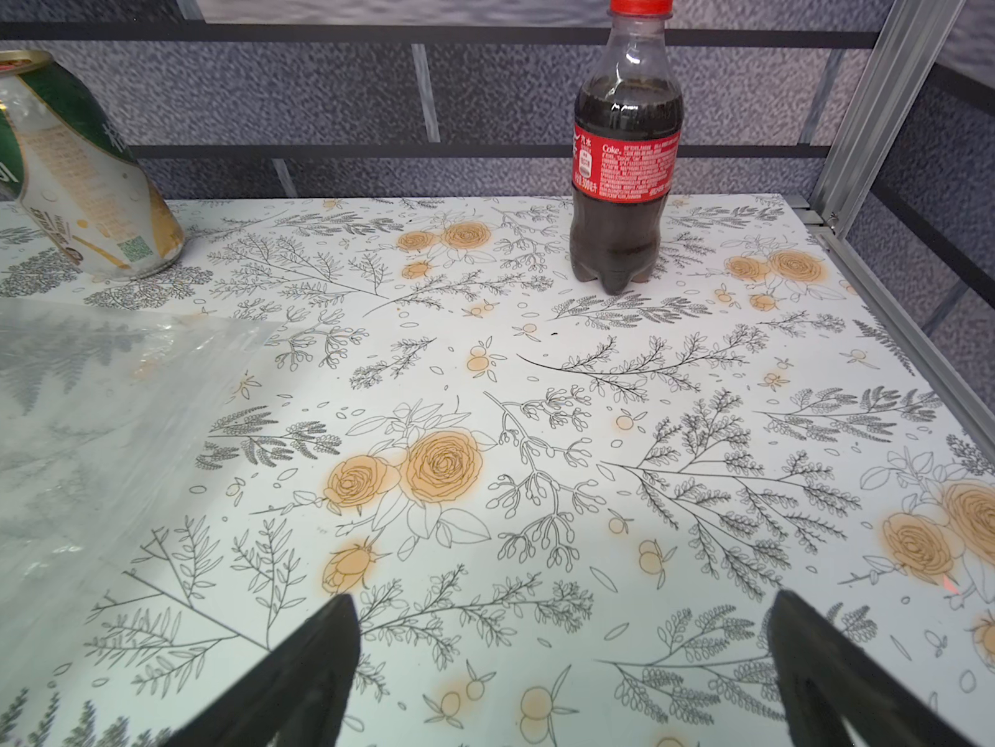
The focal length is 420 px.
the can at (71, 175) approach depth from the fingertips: 209 mm.
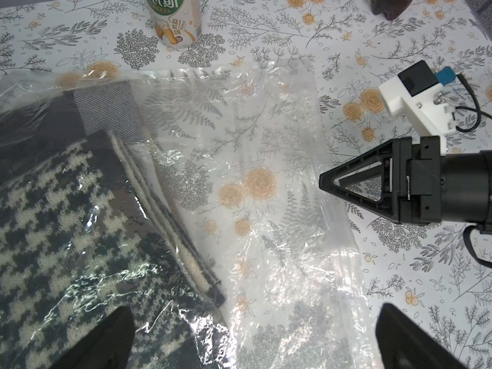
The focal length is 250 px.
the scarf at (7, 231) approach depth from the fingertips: 85 mm.
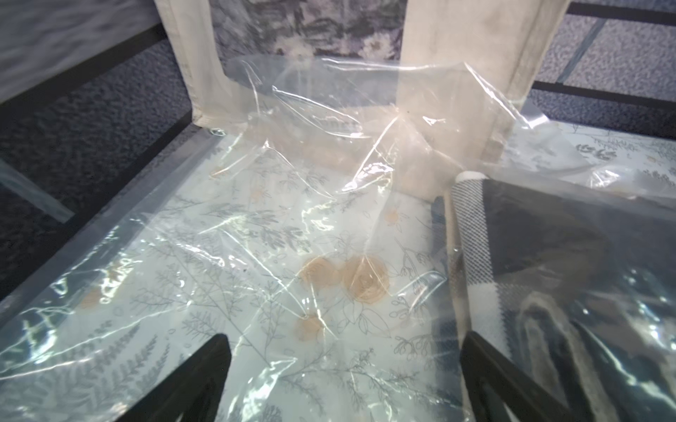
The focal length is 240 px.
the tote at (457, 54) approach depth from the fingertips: 118 mm.
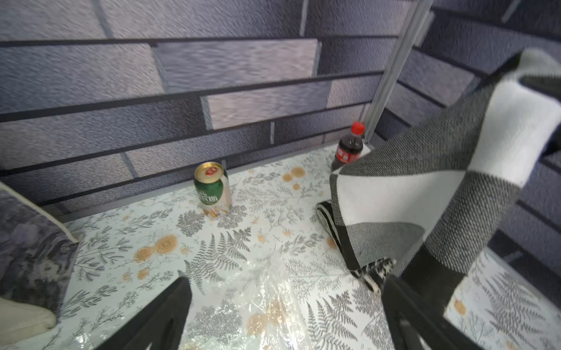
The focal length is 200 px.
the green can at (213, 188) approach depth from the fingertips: 264 mm.
